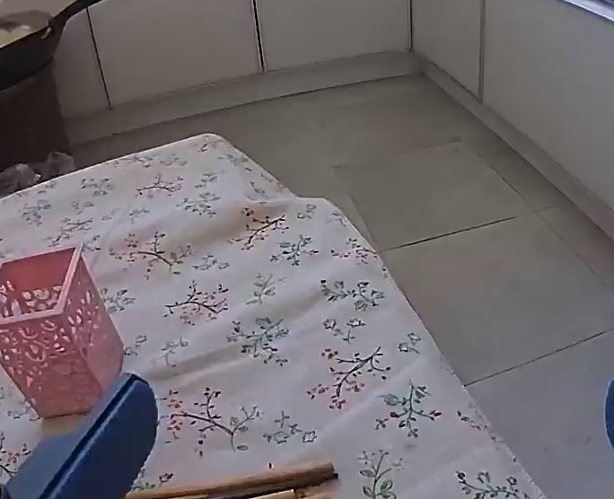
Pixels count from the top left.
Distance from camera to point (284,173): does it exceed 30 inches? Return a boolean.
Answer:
true
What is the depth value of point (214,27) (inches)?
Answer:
49.5 inches
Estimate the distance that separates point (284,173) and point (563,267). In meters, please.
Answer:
0.588 meters
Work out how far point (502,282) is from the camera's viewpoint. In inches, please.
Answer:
31.5 inches
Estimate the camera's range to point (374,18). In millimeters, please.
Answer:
1325 millimeters
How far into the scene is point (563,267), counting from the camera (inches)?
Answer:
31.6 inches
